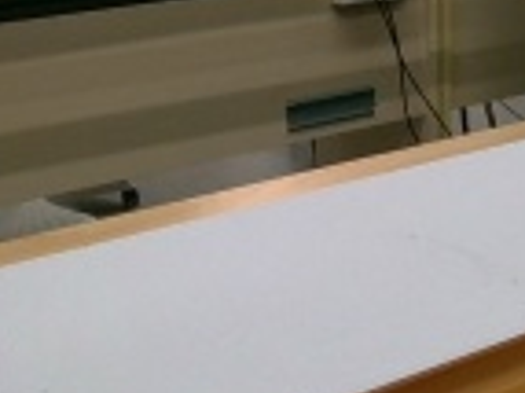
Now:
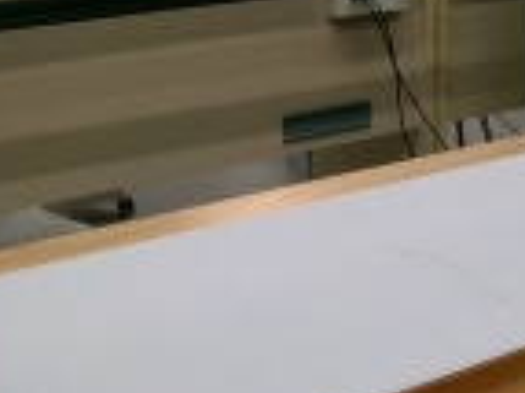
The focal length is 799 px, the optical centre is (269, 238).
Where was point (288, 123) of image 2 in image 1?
[292, 111]
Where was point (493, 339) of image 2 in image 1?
[506, 322]
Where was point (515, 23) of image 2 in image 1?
[519, 9]
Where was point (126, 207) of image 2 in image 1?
[131, 198]
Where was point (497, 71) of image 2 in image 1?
[501, 57]
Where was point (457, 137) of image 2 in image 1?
[461, 123]
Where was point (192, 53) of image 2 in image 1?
[196, 42]
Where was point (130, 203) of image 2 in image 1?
[134, 194]
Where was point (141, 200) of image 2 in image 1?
[145, 191]
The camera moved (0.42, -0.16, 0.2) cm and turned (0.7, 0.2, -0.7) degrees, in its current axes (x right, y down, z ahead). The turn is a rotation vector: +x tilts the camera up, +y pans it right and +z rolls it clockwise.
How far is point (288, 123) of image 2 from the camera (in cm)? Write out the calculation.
In image 1: (292, 111)
Lens distortion: small
Corrected for the turn = (292, 111) rotated by (-0.7, -0.2, 0.7) degrees = (291, 121)
Shift in x = 291 - 288 = 3 px, too small to triangulate
Estimated depth ≈ 160.2 cm
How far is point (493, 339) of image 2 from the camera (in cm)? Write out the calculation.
In image 1: (506, 322)
Lens distortion: small
Corrected for the turn = (506, 322) rotated by (-0.7, -0.2, 0.7) degrees = (502, 335)
Shift in x = 502 - 493 = 9 px, too small to triangulate
Estimated depth ≈ 32.7 cm
